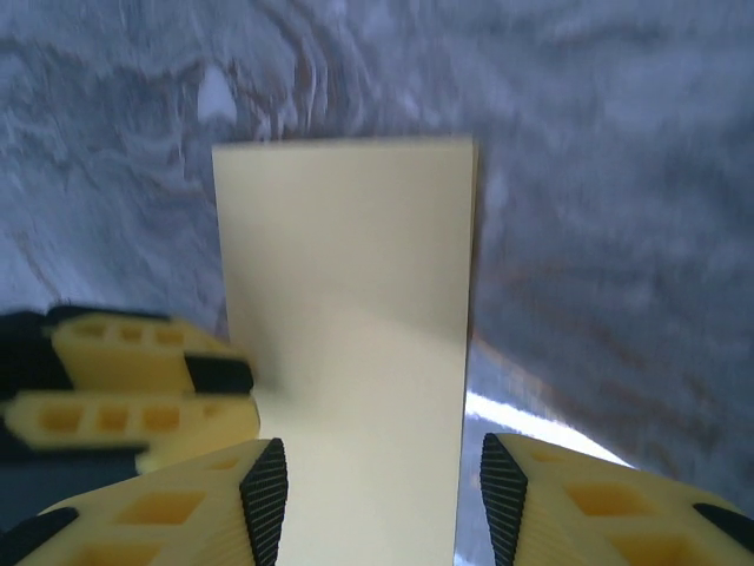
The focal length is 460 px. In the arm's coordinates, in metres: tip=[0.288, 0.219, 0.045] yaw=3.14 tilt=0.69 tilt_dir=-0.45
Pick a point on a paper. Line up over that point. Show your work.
Paper: pixel (348, 295)
Where the gripper would land: (458, 402)
Error right in the image ≈ -0.035 m
Error up in the image ≈ 0.025 m
Image right, in the arm's axes = (cos(yaw), sin(yaw)) = (cos(3.14), sin(3.14)) = (-1.000, 0.002)
Image up, in the arm's axes = (-sin(yaw), cos(yaw)) = (-0.002, -1.000)
Move = error right × image right + error up × image up = -0.035 × (-1.000, 0.002) + 0.025 × (-0.002, -1.000) = (0.035, -0.025) m
New position = tip + move = (0.288, 0.219) + (0.035, -0.025) = (0.323, 0.194) m
Length of the move = √(0.035² + (-0.025)²) = 0.043 m
Lined up before the move (within 0.02 m)? 0.043 ≥ 0.02, so no
